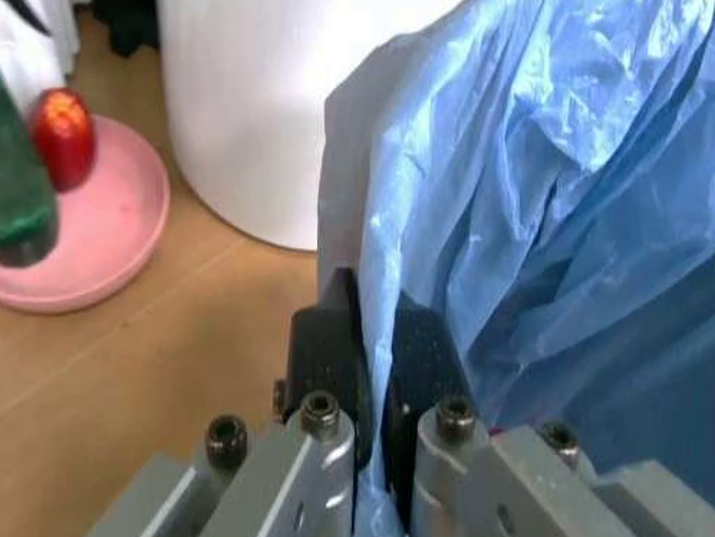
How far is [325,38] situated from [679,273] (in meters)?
0.292

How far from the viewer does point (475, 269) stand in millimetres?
195

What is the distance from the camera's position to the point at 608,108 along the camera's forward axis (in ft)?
0.555

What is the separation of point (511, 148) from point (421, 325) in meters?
0.078

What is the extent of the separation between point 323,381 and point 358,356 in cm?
1.1

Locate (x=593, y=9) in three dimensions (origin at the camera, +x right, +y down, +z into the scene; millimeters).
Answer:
(73, -60, 154)

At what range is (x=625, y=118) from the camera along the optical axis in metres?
0.171

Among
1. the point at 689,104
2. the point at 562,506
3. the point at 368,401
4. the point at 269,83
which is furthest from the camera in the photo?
the point at 269,83

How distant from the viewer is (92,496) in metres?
0.367

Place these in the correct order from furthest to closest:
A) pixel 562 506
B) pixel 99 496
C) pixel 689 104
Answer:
1. pixel 99 496
2. pixel 689 104
3. pixel 562 506

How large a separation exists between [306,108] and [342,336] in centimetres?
34.9

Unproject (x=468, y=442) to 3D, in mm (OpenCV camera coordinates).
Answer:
(22, 26, 92)

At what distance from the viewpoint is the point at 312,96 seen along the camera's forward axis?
429 mm

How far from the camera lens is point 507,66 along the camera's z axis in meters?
0.151

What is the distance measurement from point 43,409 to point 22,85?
258 mm

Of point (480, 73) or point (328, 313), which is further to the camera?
point (480, 73)

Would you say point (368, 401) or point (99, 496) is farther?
point (99, 496)

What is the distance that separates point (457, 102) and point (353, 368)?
71mm

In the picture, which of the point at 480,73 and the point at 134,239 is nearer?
the point at 480,73

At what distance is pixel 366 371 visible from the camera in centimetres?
10.8

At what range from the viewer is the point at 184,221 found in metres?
0.533

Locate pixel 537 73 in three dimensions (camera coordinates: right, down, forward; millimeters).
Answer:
(58, -47, 158)

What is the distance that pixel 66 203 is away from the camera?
1.605 ft
